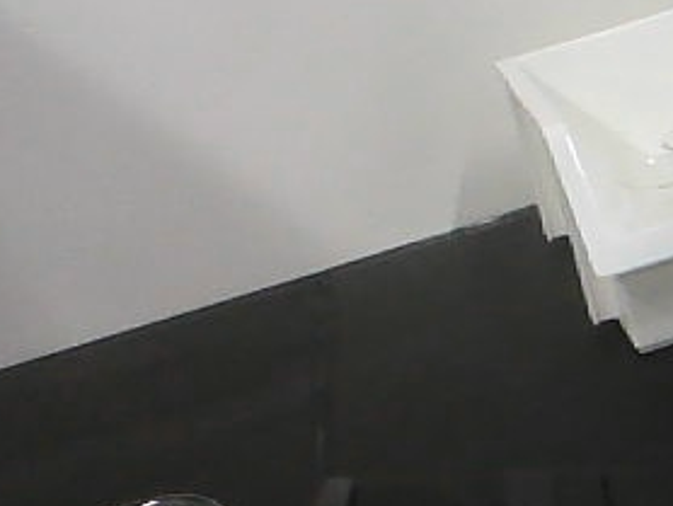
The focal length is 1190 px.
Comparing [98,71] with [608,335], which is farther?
[98,71]

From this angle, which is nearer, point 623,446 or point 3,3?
point 623,446

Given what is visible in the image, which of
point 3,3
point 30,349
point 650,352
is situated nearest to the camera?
point 650,352

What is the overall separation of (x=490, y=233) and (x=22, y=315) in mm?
317

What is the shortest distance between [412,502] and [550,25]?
0.70 meters

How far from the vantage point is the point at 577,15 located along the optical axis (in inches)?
30.29

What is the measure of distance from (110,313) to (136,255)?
0.149 ft

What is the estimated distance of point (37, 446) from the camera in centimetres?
69.4

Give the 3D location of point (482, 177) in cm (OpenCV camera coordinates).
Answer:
(9.9, -5.1, 80.4)

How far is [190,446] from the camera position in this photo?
62.7 cm

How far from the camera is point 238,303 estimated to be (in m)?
0.80

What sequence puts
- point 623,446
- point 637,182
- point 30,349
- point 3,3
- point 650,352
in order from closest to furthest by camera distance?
point 623,446, point 650,352, point 637,182, point 3,3, point 30,349

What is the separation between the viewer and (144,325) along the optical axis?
0.83m

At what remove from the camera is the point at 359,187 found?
0.81 meters

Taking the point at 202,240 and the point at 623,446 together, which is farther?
the point at 202,240

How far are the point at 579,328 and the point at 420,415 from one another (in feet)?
0.32

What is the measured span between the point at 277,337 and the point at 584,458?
27.5 cm

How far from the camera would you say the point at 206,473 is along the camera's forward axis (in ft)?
1.94

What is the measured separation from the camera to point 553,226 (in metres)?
0.72

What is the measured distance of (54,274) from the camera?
32.49 inches

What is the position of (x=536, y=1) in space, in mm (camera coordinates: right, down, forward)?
(129, -163, 766)

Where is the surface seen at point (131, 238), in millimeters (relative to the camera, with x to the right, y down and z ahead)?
(-134, -10, 817)

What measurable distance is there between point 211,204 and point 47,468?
0.719 ft
